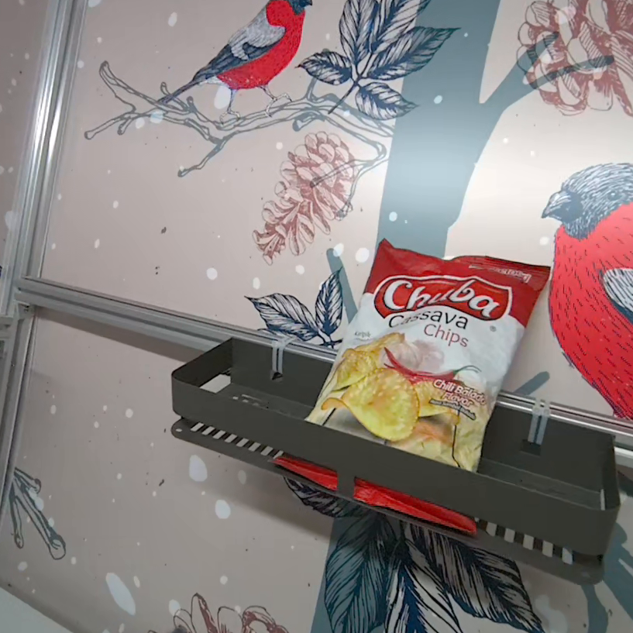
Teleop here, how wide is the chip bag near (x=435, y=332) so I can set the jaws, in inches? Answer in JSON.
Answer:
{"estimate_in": 6.2}
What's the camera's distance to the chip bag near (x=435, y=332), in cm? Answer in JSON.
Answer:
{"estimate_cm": 49.0}
